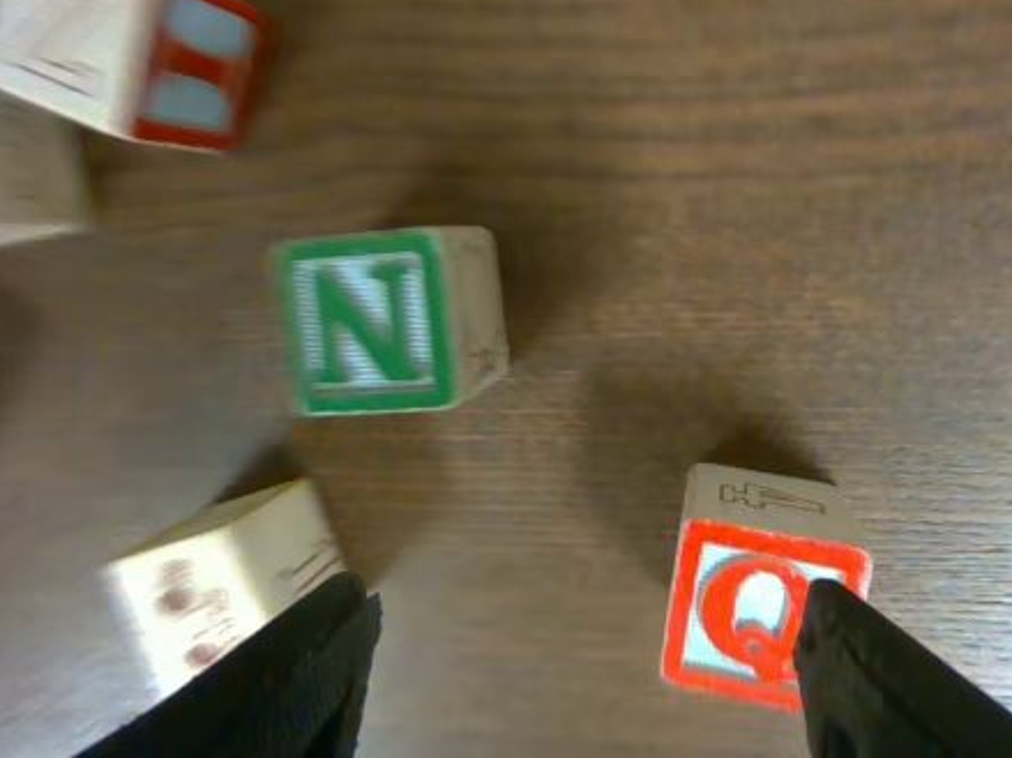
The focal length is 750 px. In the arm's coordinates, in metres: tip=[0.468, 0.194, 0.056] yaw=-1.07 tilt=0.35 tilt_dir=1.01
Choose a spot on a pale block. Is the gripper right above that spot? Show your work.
Pale block: at (222, 572)
Going straight down, the gripper lands at: (633, 477)
Gap right in the picture ≈ -0.073 m
Gap up in the picture ≈ -0.014 m
Picture right, in the arm's axes = (cos(yaw), sin(yaw)) = (cos(-1.07), sin(-1.07)) = (0.480, -0.877)
Picture up, in the arm's axes = (-sin(yaw), cos(yaw)) = (0.877, 0.480)
Move = gap right · picture right + gap up · picture up = -0.073 · (0.480, -0.877) + (-0.014) · (0.877, 0.480) = (-0.047, 0.057) m
New position = tip + move = (0.468, 0.194) + (-0.047, 0.057) = (0.421, 0.251) m
Length of the move = √((-0.047)² + 0.057²) = 0.074 m
Lined up (within 0.02 m)? 0.074 ≥ 0.02, so no
